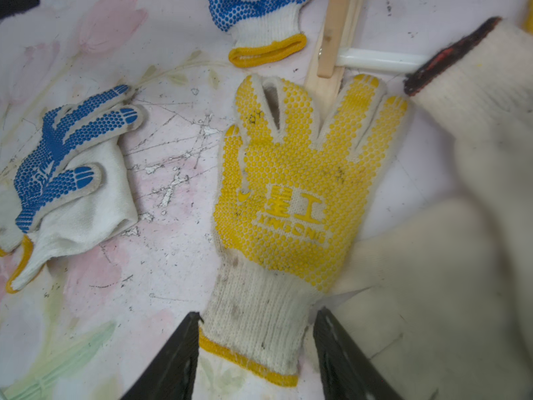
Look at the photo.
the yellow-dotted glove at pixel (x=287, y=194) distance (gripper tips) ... 3 inches
